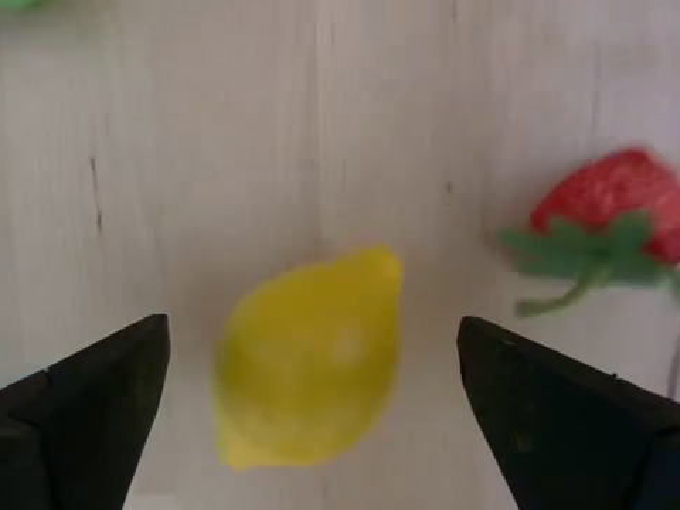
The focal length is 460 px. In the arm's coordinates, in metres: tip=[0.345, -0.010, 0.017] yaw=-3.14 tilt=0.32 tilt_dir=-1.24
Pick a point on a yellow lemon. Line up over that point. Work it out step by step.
Yellow lemon: pixel (309, 353)
Spot straight below the gripper: (315, 339)
Error right in the image ≈ -0.001 m
Error up in the image ≈ 0.000 m
Image right, in the arm's axes = (cos(yaw), sin(yaw)) = (cos(-3.14), sin(-3.14)) = (-1.000, -0.002)
Image up, in the arm's axes = (-sin(yaw), cos(yaw)) = (0.002, -1.000)
Move = error right × image right + error up × image up = -0.001 × (-1.000, -0.002) + 0.000 × (0.002, -1.000) = (0.001, 0.000) m
New position = tip + move = (0.345, -0.010) + (0.001, 0.000) = (0.346, -0.010) m
Length of the move = √(0.001² + 0.000²) = 0.001 m
Lined up before the move (within 0.02 m)? 0.001 < 0.02, so yes
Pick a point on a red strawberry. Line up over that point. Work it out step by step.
Red strawberry: pixel (609, 225)
Spot straight below the gripper: (315, 339)
Error right in the image ≈ 0.064 m
Error up in the image ≈ 0.027 m
Image right, in the arm's axes = (cos(yaw), sin(yaw)) = (cos(-3.14), sin(-3.14)) = (-1.000, -0.002)
Image up, in the arm's axes = (-sin(yaw), cos(yaw)) = (0.002, -1.000)
Move = error right × image right + error up × image up = 0.064 × (-1.000, -0.002) + 0.027 × (0.002, -1.000) = (-0.064, -0.027) m
New position = tip + move = (0.345, -0.010) + (-0.064, -0.027) = (0.281, -0.037) m
Length of the move = √((-0.064)² + (-0.027)²) = 0.069 m
Lined up before the move (within 0.02 m)? 0.069 ≥ 0.02, so no
